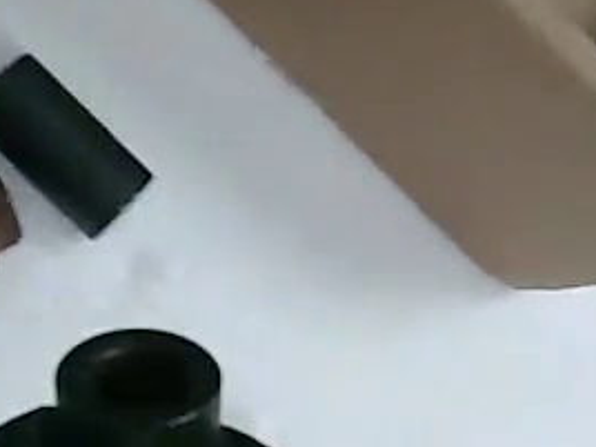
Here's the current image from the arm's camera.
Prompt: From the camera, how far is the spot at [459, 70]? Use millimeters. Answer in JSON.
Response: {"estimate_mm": 184}

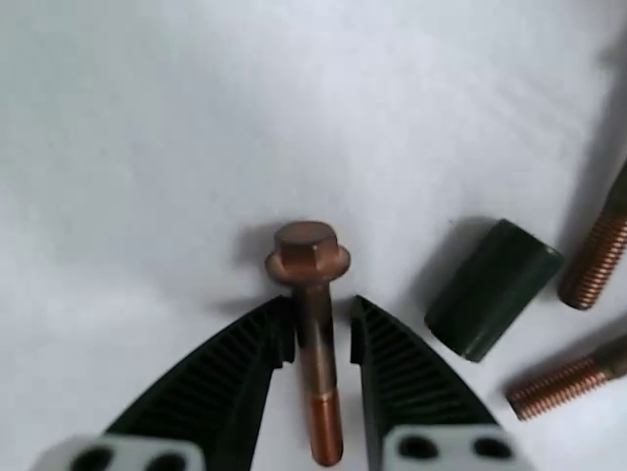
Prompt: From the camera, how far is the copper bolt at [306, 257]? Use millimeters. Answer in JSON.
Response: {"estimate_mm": 102}

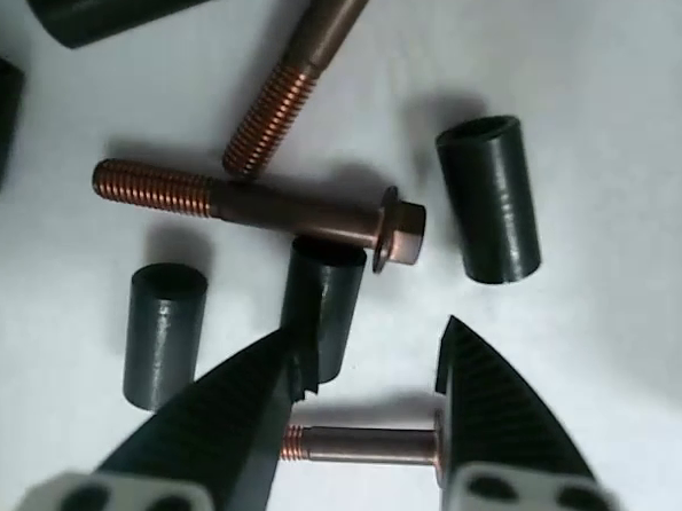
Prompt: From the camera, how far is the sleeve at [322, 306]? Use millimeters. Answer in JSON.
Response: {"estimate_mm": 112}

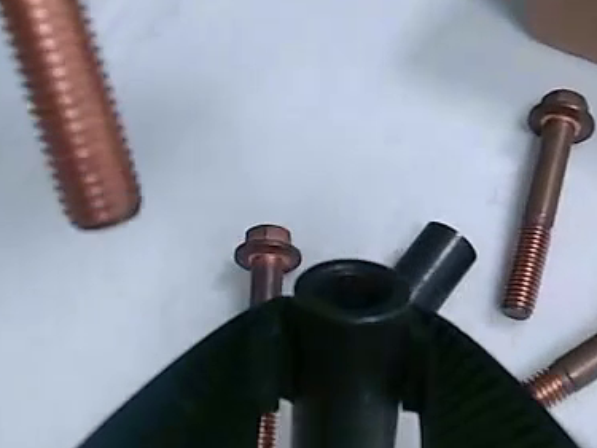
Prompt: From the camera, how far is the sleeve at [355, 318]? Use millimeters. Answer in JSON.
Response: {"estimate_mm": 111}

